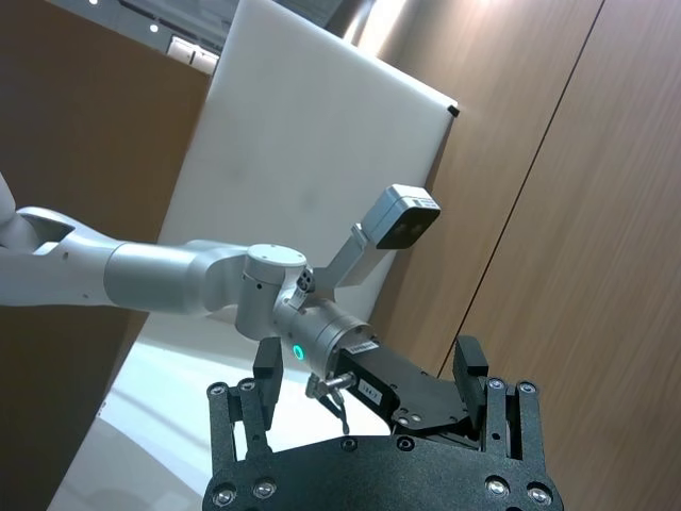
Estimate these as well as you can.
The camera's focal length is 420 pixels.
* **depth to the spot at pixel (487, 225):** 717 mm
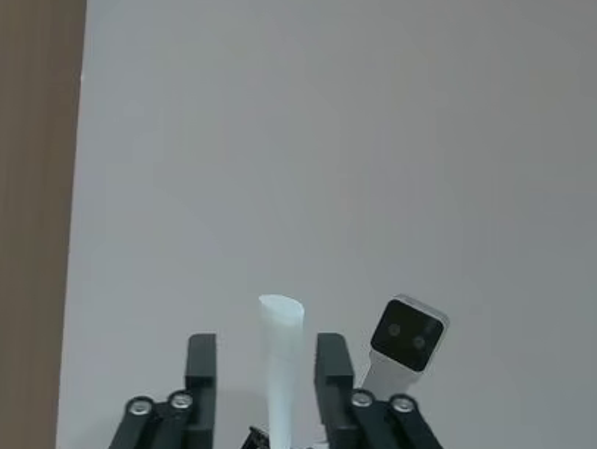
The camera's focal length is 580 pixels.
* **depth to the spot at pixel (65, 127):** 776 mm
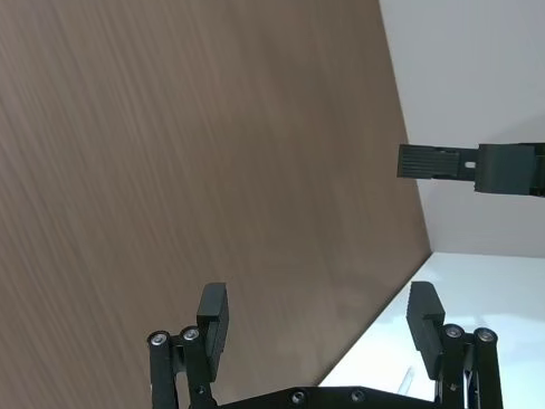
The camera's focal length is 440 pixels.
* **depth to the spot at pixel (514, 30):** 573 mm
